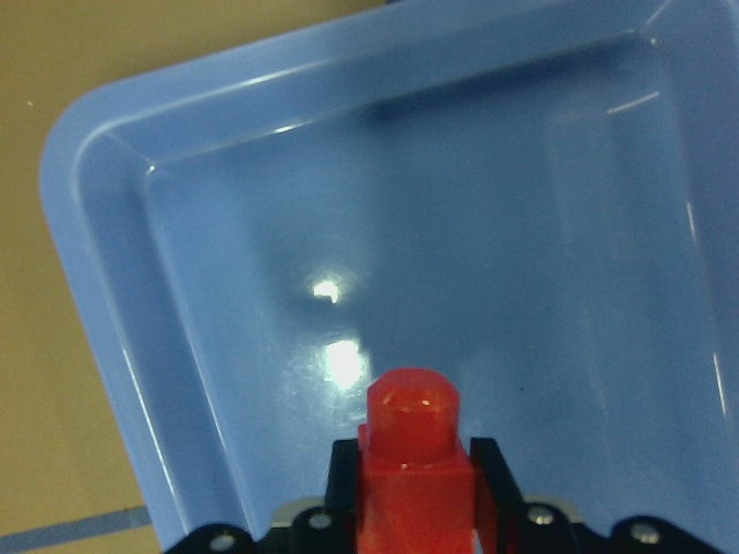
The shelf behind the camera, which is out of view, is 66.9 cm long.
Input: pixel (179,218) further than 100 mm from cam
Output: yes
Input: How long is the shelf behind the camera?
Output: The shelf is 66.9 cm long.
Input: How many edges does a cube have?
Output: A cube has 12 edges.
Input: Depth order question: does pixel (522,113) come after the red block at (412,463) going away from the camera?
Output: yes
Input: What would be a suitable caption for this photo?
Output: A gripper's view of an empty blue tray on a yellowish-brown surface, with something red at the bottom edge.
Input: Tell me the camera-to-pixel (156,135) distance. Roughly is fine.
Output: approx. 200 mm
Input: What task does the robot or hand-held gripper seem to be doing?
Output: It seems to be positioned over a tray, perhaps to place something in it, though a single photo can't confirm that.
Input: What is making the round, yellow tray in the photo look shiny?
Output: The tray is not round and yellow but blue with straight sides and a rounded corner, and light is reflecting off its glossy surface.
